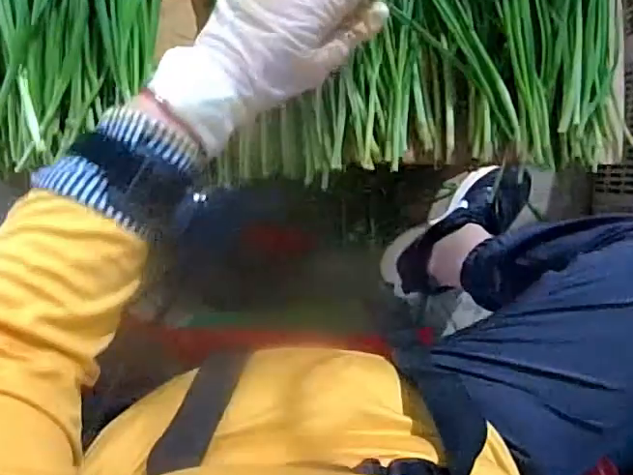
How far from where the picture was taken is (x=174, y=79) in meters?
0.31

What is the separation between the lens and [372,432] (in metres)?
0.33

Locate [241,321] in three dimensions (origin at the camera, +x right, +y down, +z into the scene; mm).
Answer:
(-100, 116, 802)

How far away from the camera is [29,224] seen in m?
0.28

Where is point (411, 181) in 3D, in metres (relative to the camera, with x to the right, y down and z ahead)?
(0.132, -0.075, 0.815)

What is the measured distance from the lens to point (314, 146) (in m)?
0.42

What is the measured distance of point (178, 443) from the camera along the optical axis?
323 mm

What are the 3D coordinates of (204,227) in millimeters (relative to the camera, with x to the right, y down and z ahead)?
(-147, -12, 781)

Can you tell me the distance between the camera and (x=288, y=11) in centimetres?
31.8

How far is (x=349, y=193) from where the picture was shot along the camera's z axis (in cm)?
80.2

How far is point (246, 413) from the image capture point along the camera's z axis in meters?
0.35

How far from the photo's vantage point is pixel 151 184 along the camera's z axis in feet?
0.99
